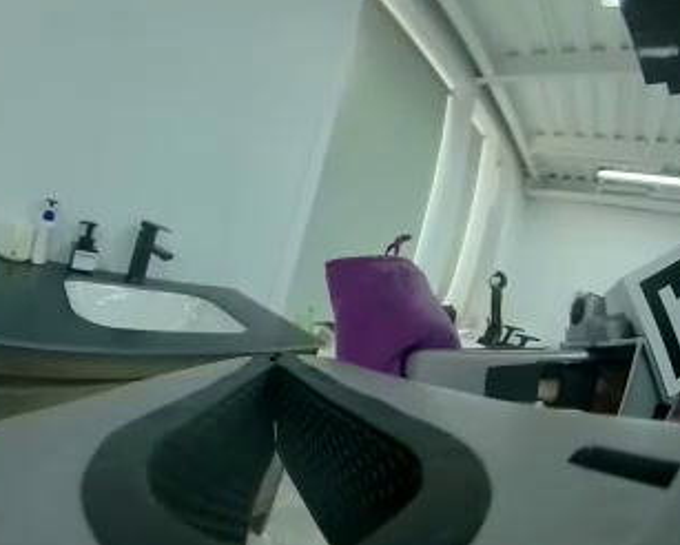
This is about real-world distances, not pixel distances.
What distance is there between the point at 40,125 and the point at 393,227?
7.011 feet

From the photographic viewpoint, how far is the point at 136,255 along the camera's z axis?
2.922 feet

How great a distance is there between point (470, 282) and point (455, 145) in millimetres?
1705

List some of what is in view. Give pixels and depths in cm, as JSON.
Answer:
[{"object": "cabinet", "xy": [43, 375], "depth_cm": 42.4}]

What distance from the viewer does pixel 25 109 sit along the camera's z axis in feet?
1.82

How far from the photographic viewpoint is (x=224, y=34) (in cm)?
92.4

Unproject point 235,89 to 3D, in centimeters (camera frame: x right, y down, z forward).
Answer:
(-36.0, -65.3, 103.4)

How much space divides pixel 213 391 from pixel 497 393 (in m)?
0.16

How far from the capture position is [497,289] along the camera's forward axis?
3450 mm

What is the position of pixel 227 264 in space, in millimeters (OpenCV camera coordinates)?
(-426, -19, 1236)

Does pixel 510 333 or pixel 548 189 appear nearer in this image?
pixel 510 333

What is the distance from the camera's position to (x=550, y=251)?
14.834 feet

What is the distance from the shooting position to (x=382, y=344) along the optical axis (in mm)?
225

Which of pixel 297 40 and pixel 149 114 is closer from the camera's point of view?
pixel 149 114

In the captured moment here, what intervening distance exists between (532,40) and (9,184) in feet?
11.76

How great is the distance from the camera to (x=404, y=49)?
205.6cm

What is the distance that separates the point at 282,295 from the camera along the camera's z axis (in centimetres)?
153.7

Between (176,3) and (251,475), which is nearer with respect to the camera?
(251,475)
